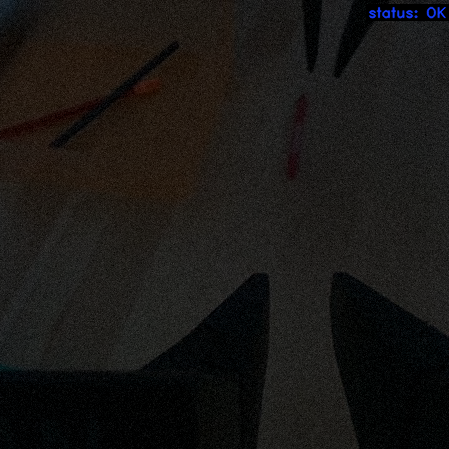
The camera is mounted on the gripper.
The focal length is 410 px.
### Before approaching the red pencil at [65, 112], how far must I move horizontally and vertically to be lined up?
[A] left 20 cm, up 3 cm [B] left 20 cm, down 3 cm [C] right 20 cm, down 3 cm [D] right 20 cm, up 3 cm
A

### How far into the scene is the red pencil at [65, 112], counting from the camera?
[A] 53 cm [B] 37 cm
B

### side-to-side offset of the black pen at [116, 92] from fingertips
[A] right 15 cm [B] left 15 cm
B

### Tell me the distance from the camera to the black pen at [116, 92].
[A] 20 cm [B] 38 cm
B

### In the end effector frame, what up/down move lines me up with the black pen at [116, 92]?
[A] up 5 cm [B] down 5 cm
A

